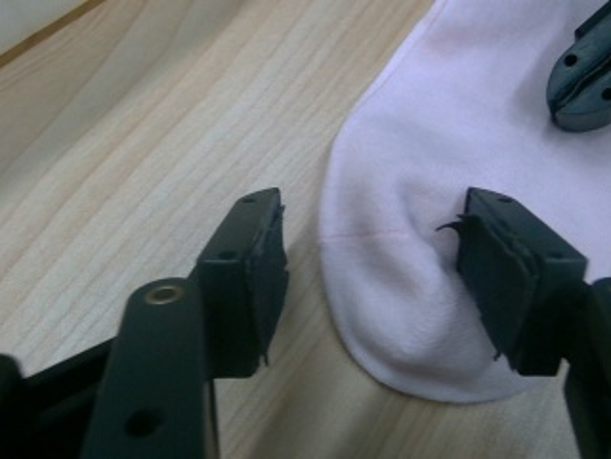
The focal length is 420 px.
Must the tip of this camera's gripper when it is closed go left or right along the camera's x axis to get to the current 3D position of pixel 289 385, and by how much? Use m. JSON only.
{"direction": "left", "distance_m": 0.024}

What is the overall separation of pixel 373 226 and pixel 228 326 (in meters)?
0.04

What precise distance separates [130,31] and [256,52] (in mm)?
45

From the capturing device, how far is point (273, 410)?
0.310 feet

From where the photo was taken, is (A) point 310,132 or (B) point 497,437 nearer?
(B) point 497,437

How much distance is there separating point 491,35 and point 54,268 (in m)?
0.14

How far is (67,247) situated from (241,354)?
0.220 ft

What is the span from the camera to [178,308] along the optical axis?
6.6 centimetres

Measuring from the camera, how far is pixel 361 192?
0.316ft

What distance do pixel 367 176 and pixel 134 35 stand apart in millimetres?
103

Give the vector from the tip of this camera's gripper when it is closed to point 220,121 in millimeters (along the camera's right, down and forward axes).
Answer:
(-46, -35, 20)

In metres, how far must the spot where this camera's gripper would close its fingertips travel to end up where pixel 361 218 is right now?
0.02

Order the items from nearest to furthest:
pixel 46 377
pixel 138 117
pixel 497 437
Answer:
1. pixel 46 377
2. pixel 497 437
3. pixel 138 117

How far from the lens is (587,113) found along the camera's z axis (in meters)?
0.10

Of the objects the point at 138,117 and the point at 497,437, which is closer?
the point at 497,437

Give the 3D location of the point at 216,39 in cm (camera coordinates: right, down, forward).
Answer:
(-3.0, -6.5, 14.5)

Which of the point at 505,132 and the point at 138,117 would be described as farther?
the point at 138,117

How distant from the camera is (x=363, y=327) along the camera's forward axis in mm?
88

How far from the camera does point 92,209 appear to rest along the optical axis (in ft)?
0.39

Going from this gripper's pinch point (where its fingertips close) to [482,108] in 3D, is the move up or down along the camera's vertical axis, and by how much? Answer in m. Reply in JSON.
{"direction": "up", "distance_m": 0.037}

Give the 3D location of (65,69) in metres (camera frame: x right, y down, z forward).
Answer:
(-0.077, -0.052, 0.141)

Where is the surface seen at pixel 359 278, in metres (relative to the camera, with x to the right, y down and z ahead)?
(0.012, 0.011, 0.090)

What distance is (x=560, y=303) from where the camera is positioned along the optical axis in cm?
6.0

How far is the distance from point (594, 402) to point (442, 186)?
0.06 metres

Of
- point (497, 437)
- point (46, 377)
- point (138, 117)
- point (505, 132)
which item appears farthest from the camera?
point (138, 117)

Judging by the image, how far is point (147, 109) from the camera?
0.435ft

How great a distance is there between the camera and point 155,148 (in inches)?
4.98
